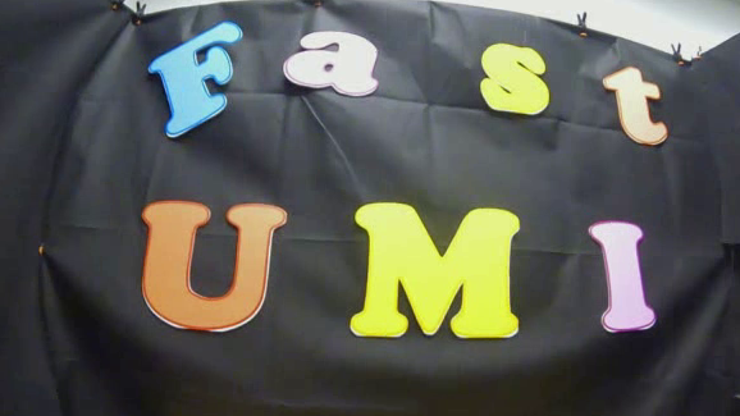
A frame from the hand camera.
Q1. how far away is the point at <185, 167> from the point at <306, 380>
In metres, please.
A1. 0.606 m

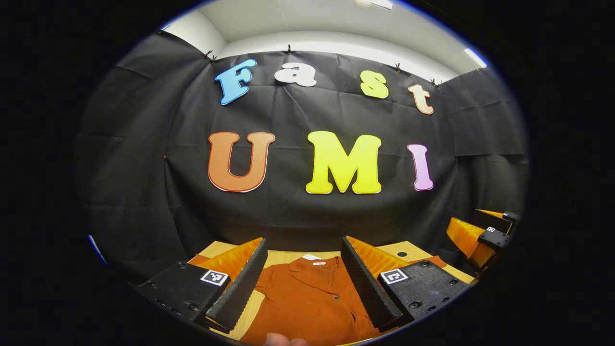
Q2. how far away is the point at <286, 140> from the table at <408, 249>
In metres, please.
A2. 0.909 m

